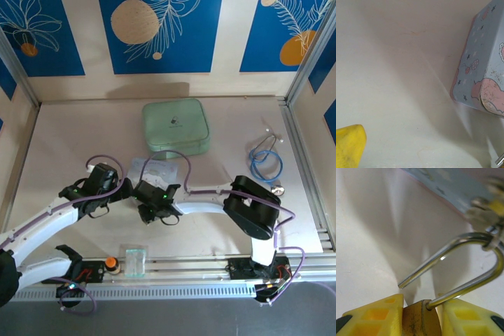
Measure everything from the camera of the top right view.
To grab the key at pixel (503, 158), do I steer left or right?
With respect to the fingers, the key at pixel (503, 158) is located on the right.
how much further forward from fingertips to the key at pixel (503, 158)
In the pointing direction, the distance still to close between the jaws and the key at pixel (503, 158) is 5.4 cm.
